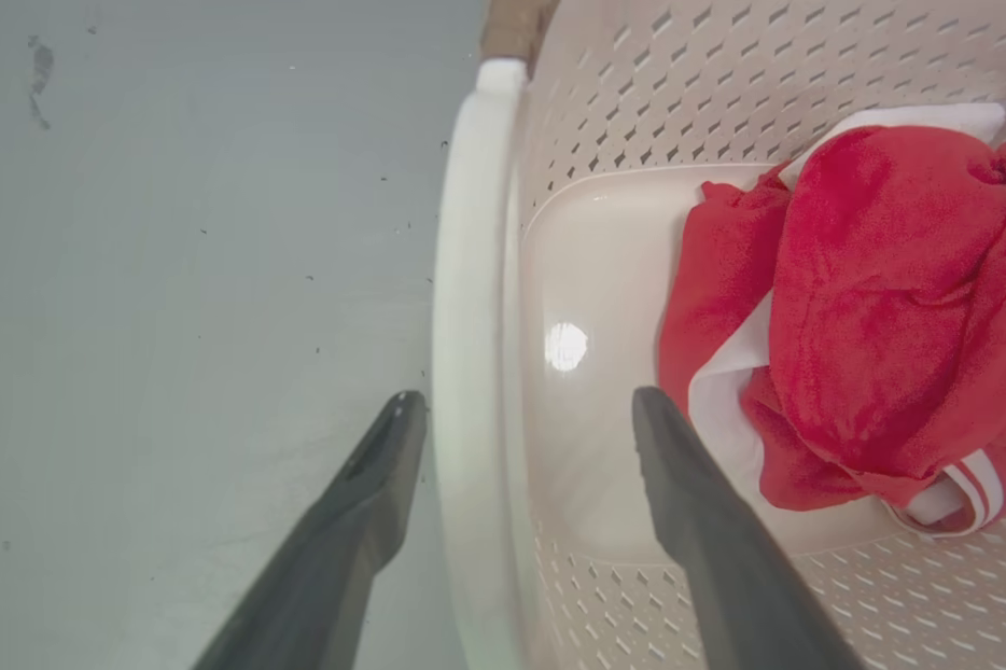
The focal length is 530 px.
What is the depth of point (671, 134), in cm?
23.1
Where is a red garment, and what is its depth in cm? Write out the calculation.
Location: (939, 249)
Opposite edges: (876, 495), (930, 128)
Size in pixels = sqrt((930 - 876)**2 + (495 - 128)**2) = 371 px
True size ~ 13.6 cm
Distance = focal length * true size / size in pixels = 530 * 13.6 / 371 = 19.4 cm
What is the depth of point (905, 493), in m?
0.200
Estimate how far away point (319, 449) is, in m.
0.257
